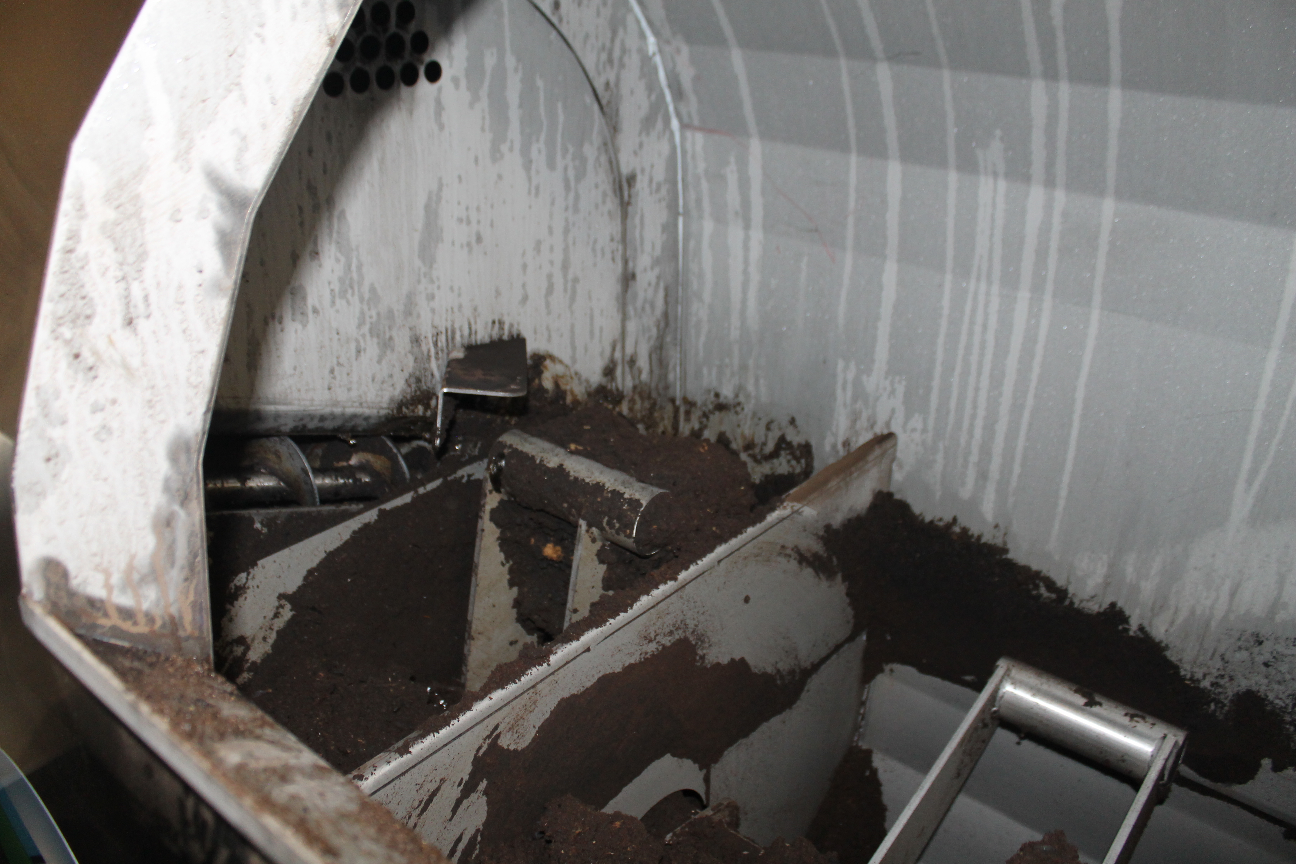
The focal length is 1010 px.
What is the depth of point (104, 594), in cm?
48.4
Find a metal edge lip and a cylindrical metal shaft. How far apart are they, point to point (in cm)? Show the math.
Metal edge lip: pixel (555, 662), depth ≈ 68.9 cm
Cylindrical metal shaft: pixel (1080, 720), depth ≈ 84.5 cm
Offset in the image plane ≈ 43.4 cm
Depth offset = 84.5 - 68.9 = 15.6 cm
Total distance = √(offset in the image plane² + depth offset²) = √(43.4² + 15.6²) = 46.1 cm
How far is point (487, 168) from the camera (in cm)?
92.8
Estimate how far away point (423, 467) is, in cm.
96.5
